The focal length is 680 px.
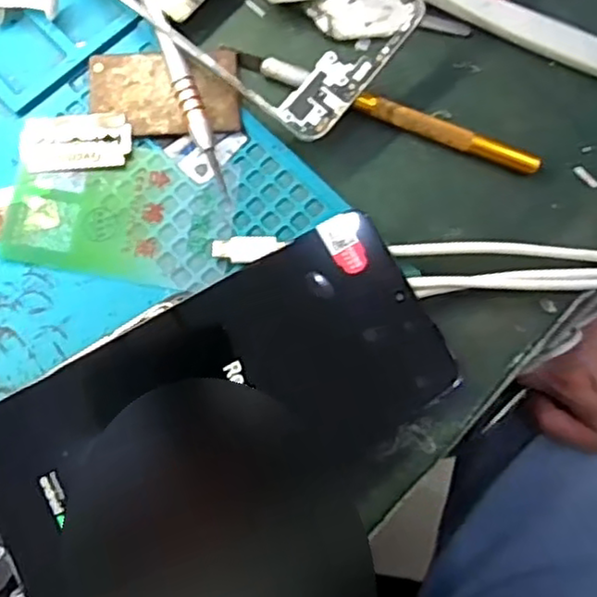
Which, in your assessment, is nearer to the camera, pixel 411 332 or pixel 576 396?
pixel 411 332

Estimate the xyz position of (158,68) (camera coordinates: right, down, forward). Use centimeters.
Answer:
(-5.7, -9.5, 26.2)

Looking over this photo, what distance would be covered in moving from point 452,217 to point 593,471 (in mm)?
315

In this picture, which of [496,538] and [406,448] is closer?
[406,448]

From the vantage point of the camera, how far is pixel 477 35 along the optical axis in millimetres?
291

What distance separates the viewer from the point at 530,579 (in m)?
0.514

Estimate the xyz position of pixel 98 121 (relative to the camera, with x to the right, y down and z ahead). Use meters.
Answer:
(-0.080, -0.071, 0.254)

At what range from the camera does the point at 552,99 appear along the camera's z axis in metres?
0.292

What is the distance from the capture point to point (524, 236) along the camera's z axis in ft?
0.913

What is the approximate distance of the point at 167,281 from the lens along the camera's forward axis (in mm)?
253

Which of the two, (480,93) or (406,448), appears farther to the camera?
(480,93)

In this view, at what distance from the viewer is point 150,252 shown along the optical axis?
25.3 cm

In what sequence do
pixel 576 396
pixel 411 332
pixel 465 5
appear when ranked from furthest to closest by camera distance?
pixel 576 396, pixel 465 5, pixel 411 332

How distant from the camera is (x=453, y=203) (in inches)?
10.96

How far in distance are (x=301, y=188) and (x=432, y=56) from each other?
0.086m

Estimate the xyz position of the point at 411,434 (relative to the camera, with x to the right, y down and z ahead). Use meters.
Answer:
(0.038, 0.045, 0.260)

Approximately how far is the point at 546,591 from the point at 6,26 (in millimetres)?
480

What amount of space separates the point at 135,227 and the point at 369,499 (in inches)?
5.03

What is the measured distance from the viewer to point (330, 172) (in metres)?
0.272

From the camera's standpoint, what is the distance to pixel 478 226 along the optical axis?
27.8cm

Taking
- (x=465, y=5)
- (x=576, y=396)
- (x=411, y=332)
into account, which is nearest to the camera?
(x=411, y=332)

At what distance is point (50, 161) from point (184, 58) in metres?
0.068

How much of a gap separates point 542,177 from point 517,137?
0.020 m
